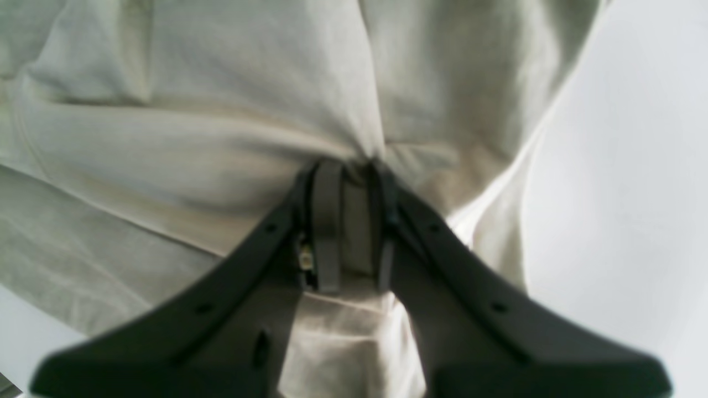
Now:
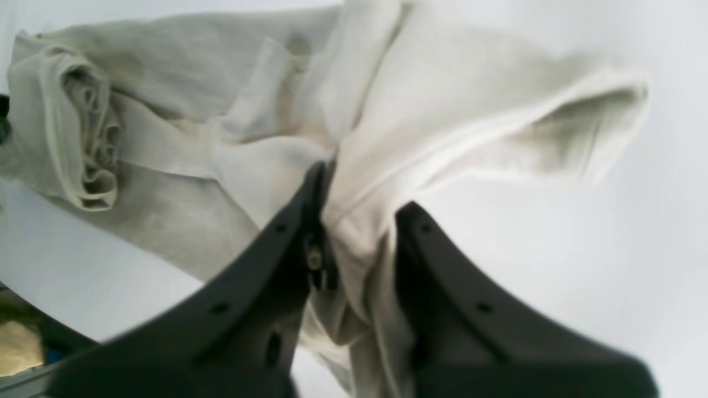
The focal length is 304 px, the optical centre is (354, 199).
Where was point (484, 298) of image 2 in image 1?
on the gripper
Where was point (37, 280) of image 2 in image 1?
out of view
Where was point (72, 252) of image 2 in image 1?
out of view
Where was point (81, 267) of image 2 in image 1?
out of view
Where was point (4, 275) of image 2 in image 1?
out of view
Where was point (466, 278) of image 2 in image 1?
on the gripper
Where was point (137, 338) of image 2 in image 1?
on the gripper
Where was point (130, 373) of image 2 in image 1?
on the gripper
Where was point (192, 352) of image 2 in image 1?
on the gripper
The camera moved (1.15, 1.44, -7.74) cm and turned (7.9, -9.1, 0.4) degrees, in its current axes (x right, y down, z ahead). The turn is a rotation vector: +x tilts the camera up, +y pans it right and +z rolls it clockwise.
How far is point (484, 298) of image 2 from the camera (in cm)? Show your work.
Same point in image 1: it moves with the camera, so can't triangulate
Depth ~ 6.0 cm
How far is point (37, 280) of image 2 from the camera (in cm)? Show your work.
Same point in image 1: out of view, so can't triangulate
Depth ~ 31.1 cm
